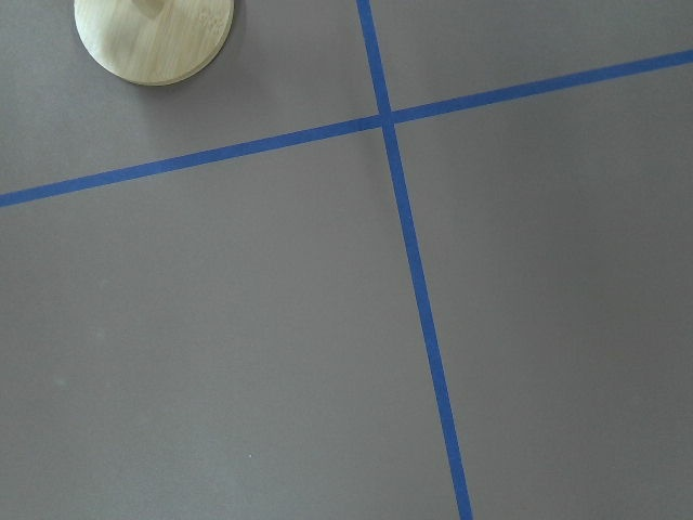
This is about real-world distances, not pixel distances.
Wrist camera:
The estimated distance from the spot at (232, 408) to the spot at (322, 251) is 147 mm.
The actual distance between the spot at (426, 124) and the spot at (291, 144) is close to 108 mm.
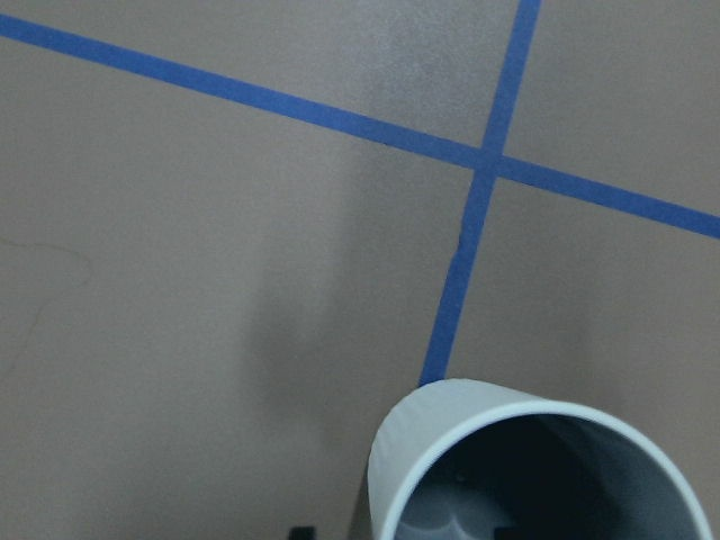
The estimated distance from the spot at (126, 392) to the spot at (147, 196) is 83 mm.
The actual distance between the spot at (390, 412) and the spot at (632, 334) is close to 112 mm.
